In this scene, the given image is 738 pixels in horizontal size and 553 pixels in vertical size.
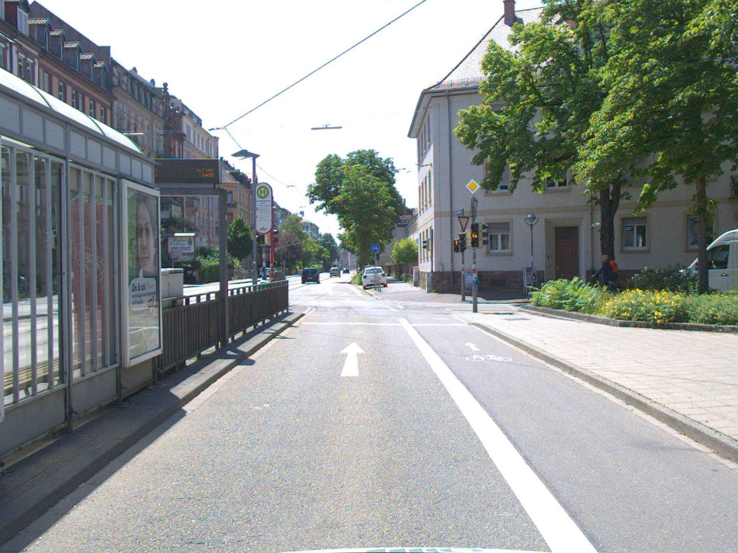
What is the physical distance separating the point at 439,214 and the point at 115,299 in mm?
32984

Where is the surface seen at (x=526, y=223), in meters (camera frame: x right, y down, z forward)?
(8.10, -2.59, 38.16)

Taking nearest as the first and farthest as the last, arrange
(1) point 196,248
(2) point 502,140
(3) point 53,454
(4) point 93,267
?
(3) point 53,454 → (4) point 93,267 → (2) point 502,140 → (1) point 196,248

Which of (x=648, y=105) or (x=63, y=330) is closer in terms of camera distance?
(x=63, y=330)

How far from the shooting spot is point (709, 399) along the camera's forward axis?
26.5ft

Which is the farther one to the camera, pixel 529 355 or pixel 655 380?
pixel 529 355

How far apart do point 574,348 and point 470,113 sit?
21201 mm

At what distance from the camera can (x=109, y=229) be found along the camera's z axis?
740cm

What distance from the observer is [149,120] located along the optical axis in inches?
3092

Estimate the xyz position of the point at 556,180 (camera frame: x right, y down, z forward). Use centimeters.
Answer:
(946, -464, 3746)

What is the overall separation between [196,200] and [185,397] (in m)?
5.47

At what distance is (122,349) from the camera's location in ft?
25.1

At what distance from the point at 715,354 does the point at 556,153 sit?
771 inches

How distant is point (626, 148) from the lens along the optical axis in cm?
2017

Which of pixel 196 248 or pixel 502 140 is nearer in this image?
pixel 502 140

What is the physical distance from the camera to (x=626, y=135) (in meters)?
19.0

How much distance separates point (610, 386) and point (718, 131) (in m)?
12.2

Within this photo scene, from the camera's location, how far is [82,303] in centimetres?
664

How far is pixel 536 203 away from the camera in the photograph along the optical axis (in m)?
37.9

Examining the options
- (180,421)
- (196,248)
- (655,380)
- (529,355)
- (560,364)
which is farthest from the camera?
(196,248)

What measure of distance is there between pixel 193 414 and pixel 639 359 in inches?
271

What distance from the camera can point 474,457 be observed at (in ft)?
20.0

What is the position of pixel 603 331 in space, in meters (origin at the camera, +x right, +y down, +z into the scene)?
(4.90, 1.09, 15.50)
